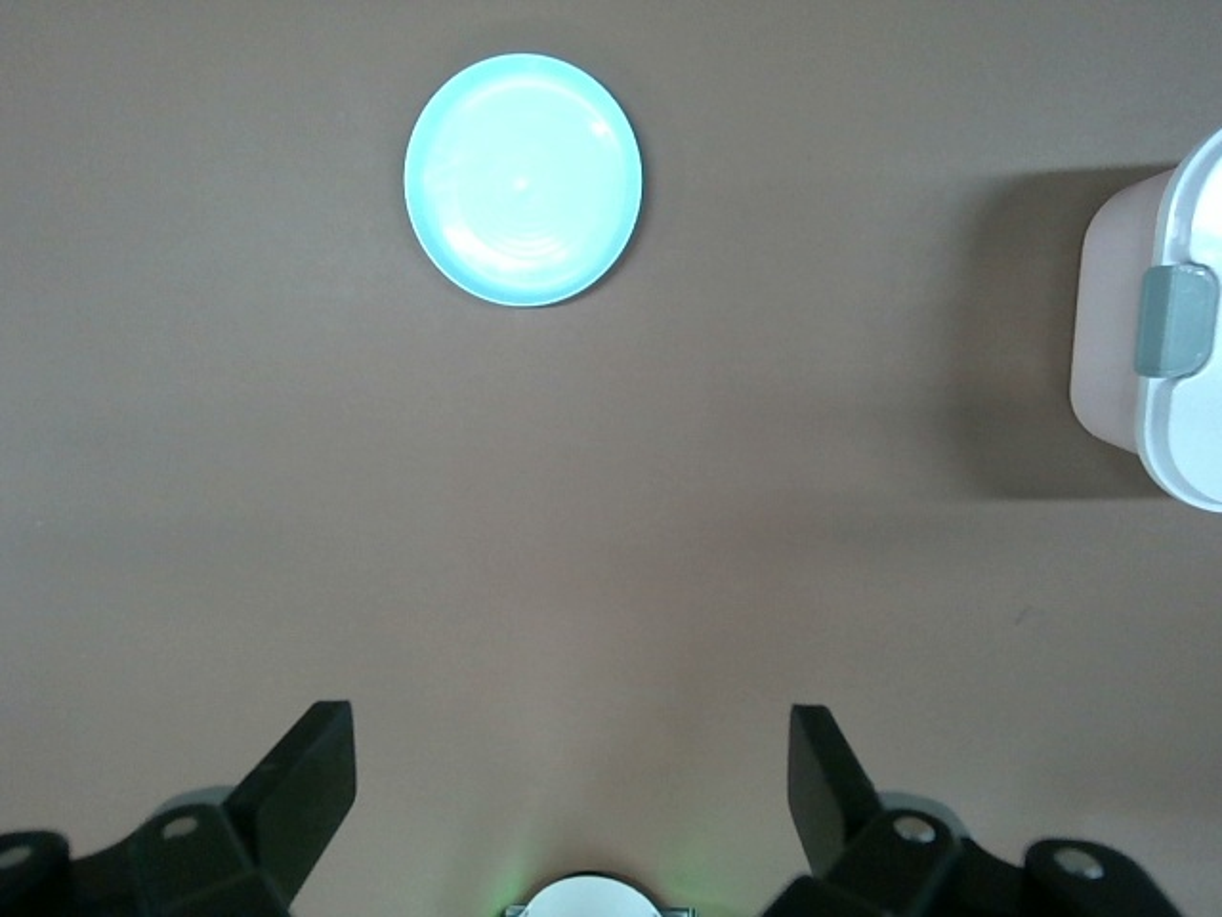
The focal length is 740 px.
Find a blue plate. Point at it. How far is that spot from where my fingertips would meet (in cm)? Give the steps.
Where the fingertips would meet: pixel (570, 746), depth ~ 16.4 cm
Blue plate: pixel (524, 153), depth ~ 57.6 cm
Ahead = object depth - fingertip depth = 57.6 - 16.4 = 41.2 cm
Right of the fingertips ~ -6.2 cm
Down from the fingertips ~ -30.7 cm
Straight-line distance = sqrt(ahead**2 + right**2 + down**2) = sqrt(41.2**2 + (-6.2)**2 + (-30.7)**2) = 51.8 cm
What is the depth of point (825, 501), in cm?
62.4
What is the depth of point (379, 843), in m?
0.721
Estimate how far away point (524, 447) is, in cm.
63.0
